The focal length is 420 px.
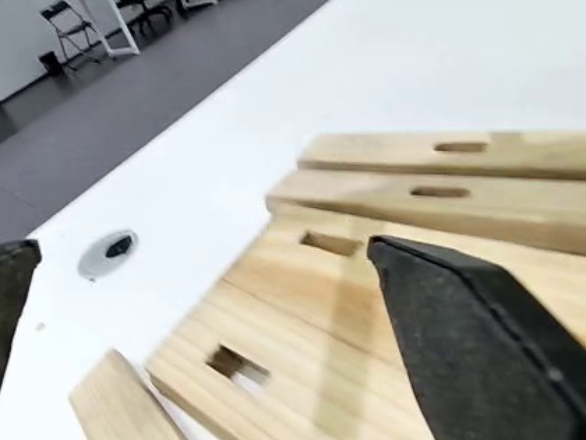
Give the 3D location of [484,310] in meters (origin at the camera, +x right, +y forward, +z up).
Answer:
(0.027, 0.065, -0.013)

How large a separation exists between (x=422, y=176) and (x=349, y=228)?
0.06 meters

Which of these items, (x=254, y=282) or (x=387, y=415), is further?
(x=254, y=282)

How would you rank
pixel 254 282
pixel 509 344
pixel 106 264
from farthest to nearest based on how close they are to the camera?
pixel 106 264
pixel 254 282
pixel 509 344

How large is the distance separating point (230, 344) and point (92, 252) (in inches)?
9.00

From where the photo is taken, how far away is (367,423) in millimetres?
171

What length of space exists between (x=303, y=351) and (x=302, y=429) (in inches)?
1.47

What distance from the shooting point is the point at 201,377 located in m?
0.21

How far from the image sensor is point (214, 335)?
0.747ft

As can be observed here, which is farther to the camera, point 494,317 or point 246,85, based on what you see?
point 246,85

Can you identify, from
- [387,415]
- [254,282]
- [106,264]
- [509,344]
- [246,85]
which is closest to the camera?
[509,344]

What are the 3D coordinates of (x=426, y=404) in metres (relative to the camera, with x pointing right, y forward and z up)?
(0.024, 0.081, -0.034)

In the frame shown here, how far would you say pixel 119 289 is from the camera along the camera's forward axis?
1.070 feet

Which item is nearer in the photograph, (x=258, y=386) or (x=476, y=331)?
(x=476, y=331)

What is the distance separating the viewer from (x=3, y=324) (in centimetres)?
7.4

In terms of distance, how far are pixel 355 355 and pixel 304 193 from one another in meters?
0.14

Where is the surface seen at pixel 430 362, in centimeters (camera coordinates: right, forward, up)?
(2.4, 7.9, -2.5)

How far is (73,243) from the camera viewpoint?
1.314 feet

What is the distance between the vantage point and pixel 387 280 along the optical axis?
0.315 feet

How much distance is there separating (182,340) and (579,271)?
0.19 m

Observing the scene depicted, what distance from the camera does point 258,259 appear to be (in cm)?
26.5

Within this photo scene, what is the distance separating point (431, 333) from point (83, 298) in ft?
1.06

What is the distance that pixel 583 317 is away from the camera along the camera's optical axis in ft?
0.59
